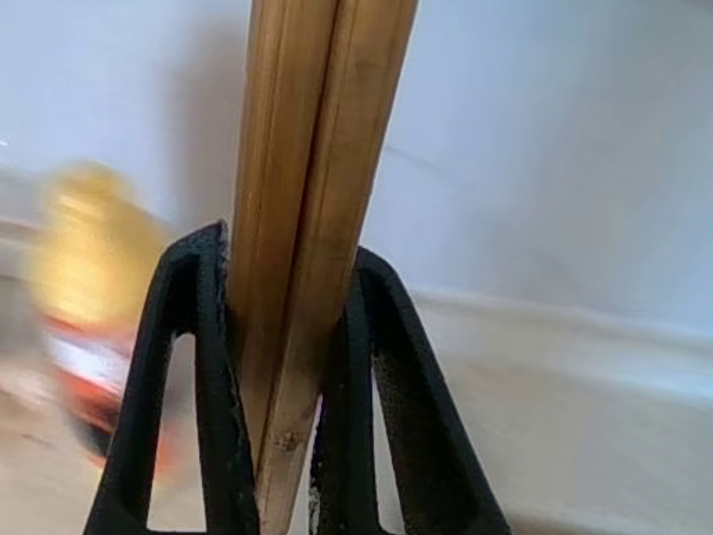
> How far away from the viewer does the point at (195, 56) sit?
It's about 0.388 meters away.
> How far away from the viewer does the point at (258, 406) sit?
It's about 0.125 meters away.
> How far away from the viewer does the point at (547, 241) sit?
It's about 0.481 meters away.
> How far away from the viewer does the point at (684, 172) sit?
It's about 0.428 meters away.
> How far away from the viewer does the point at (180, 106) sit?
It's about 0.414 meters away.
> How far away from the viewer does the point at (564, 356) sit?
It's about 0.552 meters away.
